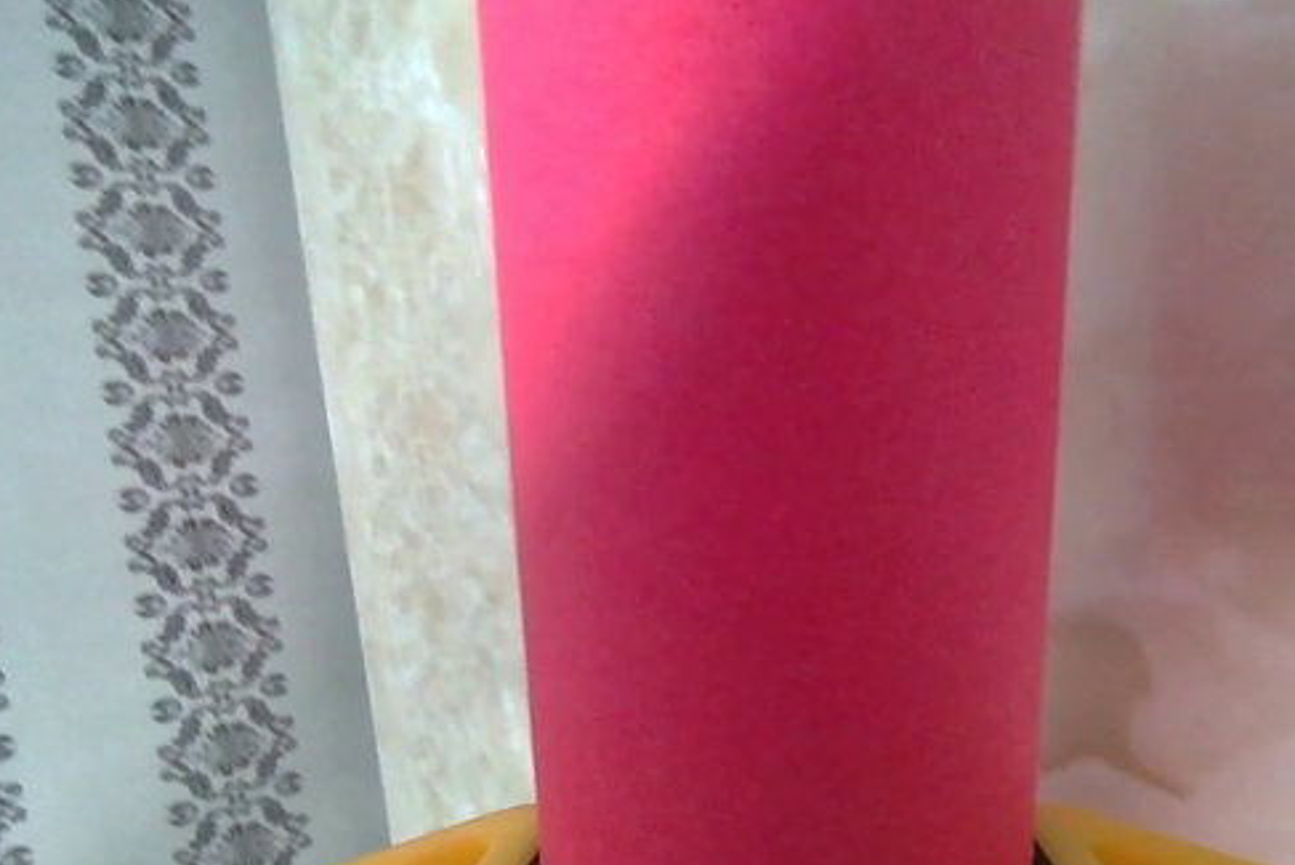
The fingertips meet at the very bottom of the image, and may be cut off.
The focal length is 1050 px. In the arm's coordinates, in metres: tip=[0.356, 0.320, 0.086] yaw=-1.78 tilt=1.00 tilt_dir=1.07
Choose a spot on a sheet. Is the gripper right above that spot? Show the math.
Sheet: at (785, 342)
Going straight down, the gripper lands at: (1269, 666)
Gap right in the picture ≈ 0.017 m (as if seen from straight overhead; perspective puts the point's pixel left of the landing spot)
Gap up in the picture ≈ 0.047 m
Picture right, in the arm's axes = (cos(yaw), sin(yaw)) = (cos(-1.78), sin(-1.78)) = (-0.208, -0.978)
Picture up, in the arm's axes = (-sin(yaw), cos(yaw)) = (0.978, -0.208)
Move = gap right × picture right + gap up × picture up = 0.017 × (-0.208, -0.978) + 0.047 × (0.978, -0.208) = (0.042, -0.026) m
Goal = tip + move = (0.356, 0.320) + (0.042, -0.026) = (0.398, 0.294) m
Length of the move = √(0.042² + (-0.026)²) = 0.049 m
Lined up (within 0.02 m)? 0.049 ≥ 0.02, so no
